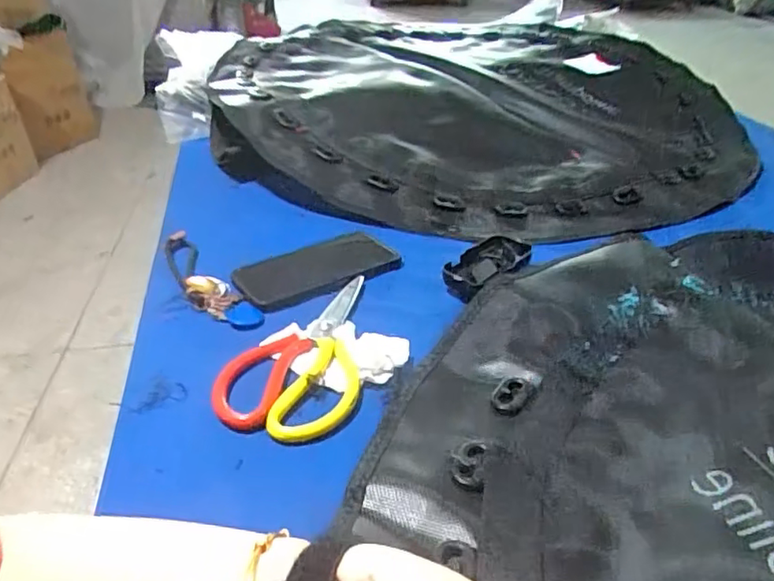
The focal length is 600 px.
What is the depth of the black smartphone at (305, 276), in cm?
61.4
